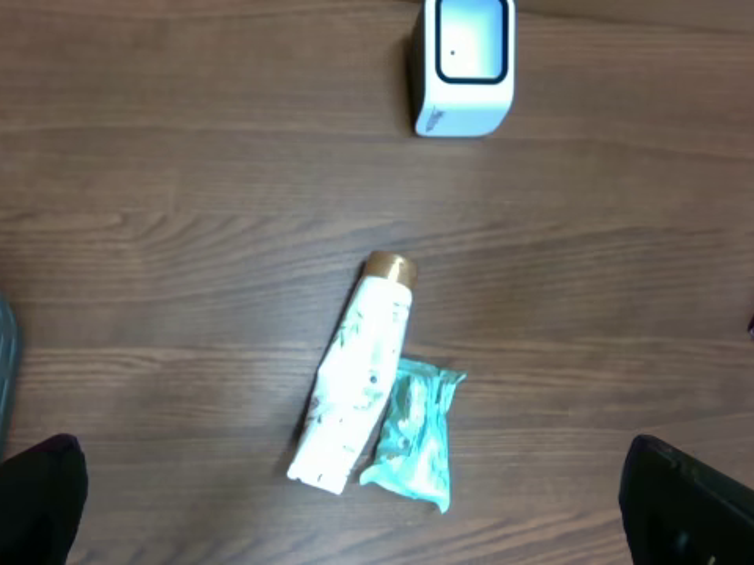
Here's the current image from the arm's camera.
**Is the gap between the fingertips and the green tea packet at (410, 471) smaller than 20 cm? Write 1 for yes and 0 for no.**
0

